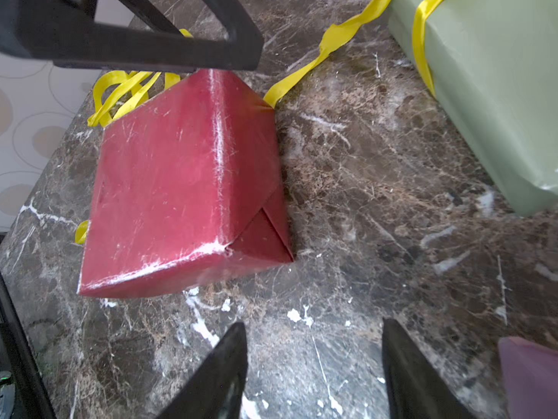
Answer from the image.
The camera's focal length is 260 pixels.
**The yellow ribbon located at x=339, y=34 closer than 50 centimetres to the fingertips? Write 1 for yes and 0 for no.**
1

